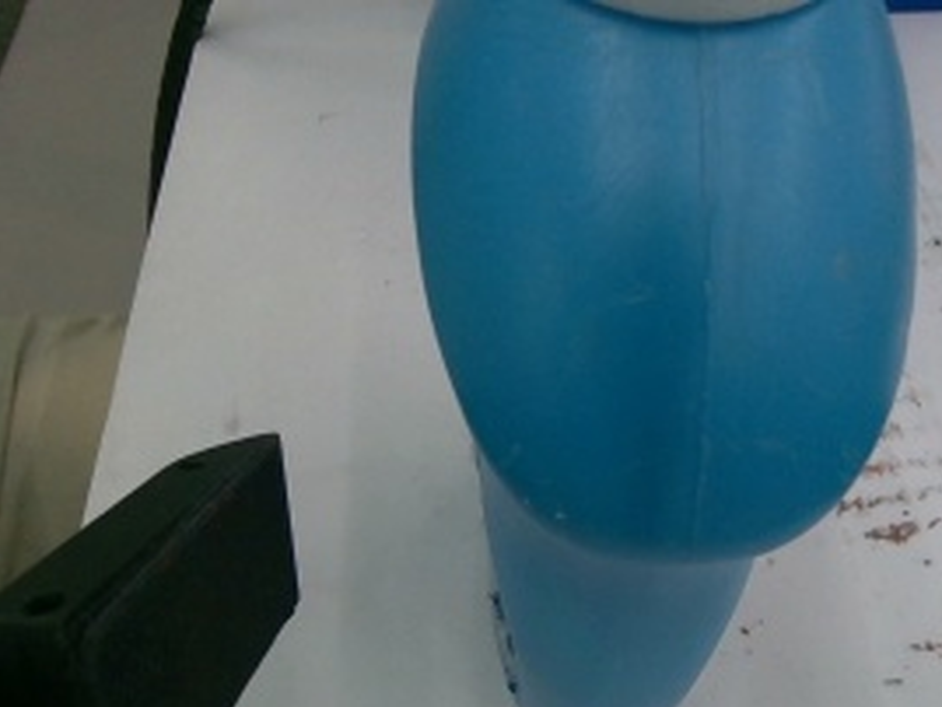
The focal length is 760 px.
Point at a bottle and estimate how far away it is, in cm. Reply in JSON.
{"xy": [660, 281], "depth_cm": 6.3}
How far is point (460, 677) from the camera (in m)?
0.20
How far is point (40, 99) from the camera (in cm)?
129.0
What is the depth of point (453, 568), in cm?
21.9
